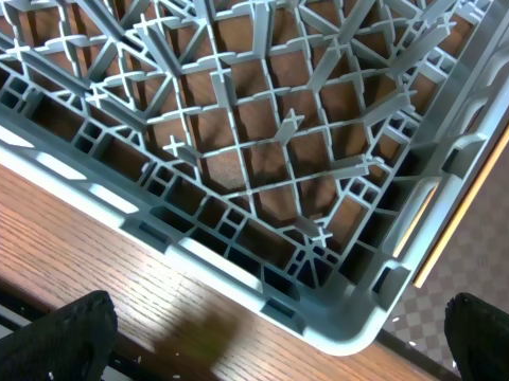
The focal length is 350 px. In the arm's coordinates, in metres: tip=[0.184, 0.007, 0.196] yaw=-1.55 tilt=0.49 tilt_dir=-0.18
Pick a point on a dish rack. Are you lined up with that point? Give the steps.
Dish rack: pixel (251, 128)
Spot straight below the gripper: (251, 235)
Gap right in the picture ≈ 0.000 m
Gap up in the picture ≈ 0.092 m
Picture right, in the arm's axes = (cos(yaw), sin(yaw)) = (cos(-1.55), sin(-1.55)) = (0.021, -1.000)
Picture up, in the arm's axes = (-sin(yaw), cos(yaw)) = (1.000, 0.021)
Move = gap right × picture right + gap up × picture up = 0.000 × (0.021, -1.000) + 0.092 × (1.000, 0.021) = (0.092, 0.002) m
Goal = tip + move = (0.184, 0.007) + (0.092, 0.002) = (0.276, 0.009) m
Distance to move = √(0.092² + 0.002²) = 0.092 m
Lined up (within 0.02 m)? 0.092 ≥ 0.02, so no
